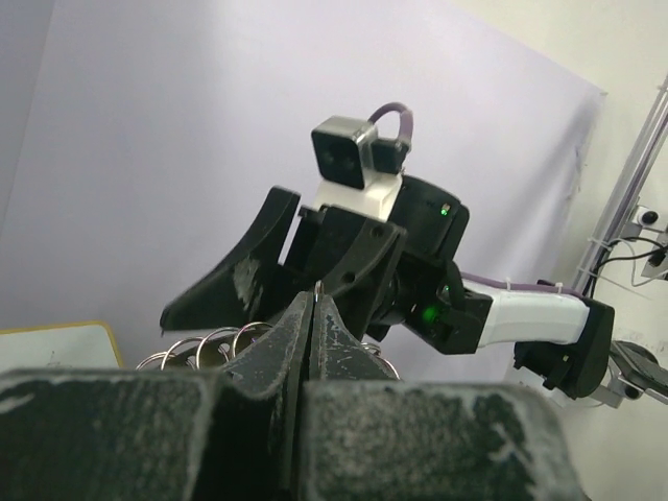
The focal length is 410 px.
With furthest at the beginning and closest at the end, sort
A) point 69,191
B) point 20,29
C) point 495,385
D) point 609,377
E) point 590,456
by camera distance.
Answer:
point 590,456, point 609,377, point 69,191, point 20,29, point 495,385

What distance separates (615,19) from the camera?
0.796 metres

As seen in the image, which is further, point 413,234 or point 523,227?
point 523,227

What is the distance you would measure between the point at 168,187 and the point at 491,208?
0.606 m

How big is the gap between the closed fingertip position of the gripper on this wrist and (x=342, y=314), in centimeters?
9.2

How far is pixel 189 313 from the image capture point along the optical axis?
0.228 meters

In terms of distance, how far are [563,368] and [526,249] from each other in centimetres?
41.5

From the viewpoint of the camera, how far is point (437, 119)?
75.1 cm

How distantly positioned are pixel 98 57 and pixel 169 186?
222mm

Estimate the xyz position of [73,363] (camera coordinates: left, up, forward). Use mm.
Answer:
(384, -163, 598)

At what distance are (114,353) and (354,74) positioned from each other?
614 millimetres

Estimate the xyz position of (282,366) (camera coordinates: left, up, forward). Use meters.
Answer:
(0.010, -0.023, 0.082)

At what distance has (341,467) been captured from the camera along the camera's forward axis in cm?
3.0

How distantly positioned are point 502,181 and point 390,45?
1.098ft

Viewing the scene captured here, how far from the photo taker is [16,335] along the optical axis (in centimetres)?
56.1

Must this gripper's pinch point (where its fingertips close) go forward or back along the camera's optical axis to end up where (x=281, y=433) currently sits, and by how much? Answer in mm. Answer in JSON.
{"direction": "back", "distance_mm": 93}

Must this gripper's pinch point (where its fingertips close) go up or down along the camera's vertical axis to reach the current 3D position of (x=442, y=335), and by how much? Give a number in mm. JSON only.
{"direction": "down", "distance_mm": 50}

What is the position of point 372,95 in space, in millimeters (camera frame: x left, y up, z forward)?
(-69, 278, 719)

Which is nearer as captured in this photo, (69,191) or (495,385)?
(495,385)

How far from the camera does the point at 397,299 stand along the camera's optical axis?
12.82 inches

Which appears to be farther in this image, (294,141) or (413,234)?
(294,141)

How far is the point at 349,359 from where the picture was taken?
0.086 m

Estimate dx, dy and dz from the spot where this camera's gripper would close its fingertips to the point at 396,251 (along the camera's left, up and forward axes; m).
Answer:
(-0.035, 0.020, 0.089)

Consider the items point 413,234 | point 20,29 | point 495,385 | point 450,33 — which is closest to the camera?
point 495,385

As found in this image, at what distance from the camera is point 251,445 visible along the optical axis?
52 millimetres

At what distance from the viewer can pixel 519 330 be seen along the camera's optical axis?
423 mm

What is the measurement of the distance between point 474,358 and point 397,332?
0.592 ft
